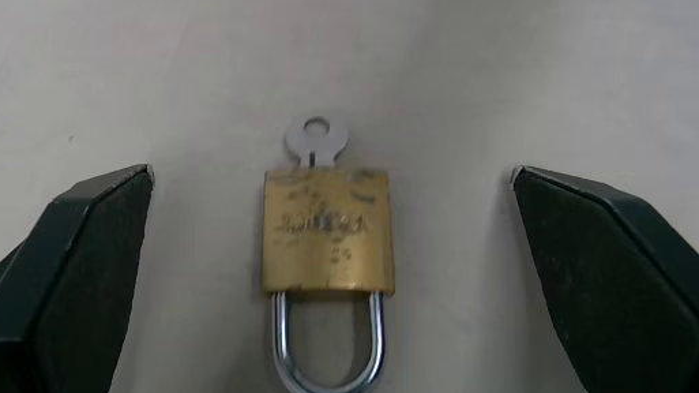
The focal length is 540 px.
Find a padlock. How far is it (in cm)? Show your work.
Pixel: (327, 227)
Edges: (263, 264), (391, 257)
Span in the image = √((391 − 263)² + (264 − 257)²) = 128 px
True span ≈ 2.2 cm
Depth = focal length × true span ÷ span in the image = 540 × 2.2 ÷ 128 = 9.3 cm
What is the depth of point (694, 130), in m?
0.10
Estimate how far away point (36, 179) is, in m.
0.11
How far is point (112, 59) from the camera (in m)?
0.12
